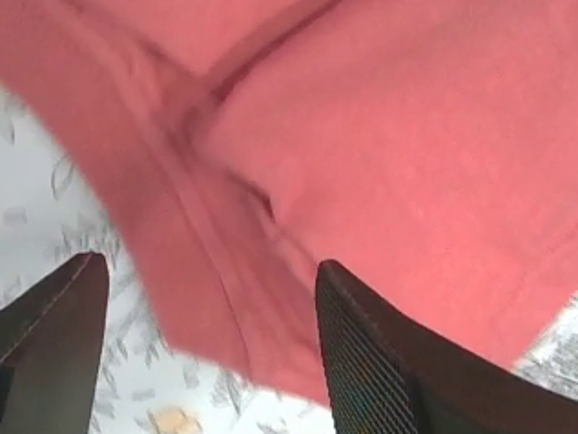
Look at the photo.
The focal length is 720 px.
**Let me check the distance from the surface at column 203, row 429 to the surface at column 442, row 72.**
~13.8 cm

**For this image, determine the depth of the surface at column 245, row 358.**
About 21.7 cm.

**I'm wondering how far the surface at column 137, row 112 is from the surface at column 245, row 358.**
About 8.2 cm.

**Can you measure the surface at column 228, row 181 to the surface at column 17, row 11?**
About 6.9 cm.

**I want to know how far the surface at column 228, row 181 is from the camera.**
The camera is 19.1 cm from the surface at column 228, row 181.

**What is the depth value of the surface at column 487, row 325?**
Approximately 21.3 cm.

**Is the surface at column 137, row 112 nearer the camera than the surface at column 203, row 429 is? Reply YES or NO.**
YES.

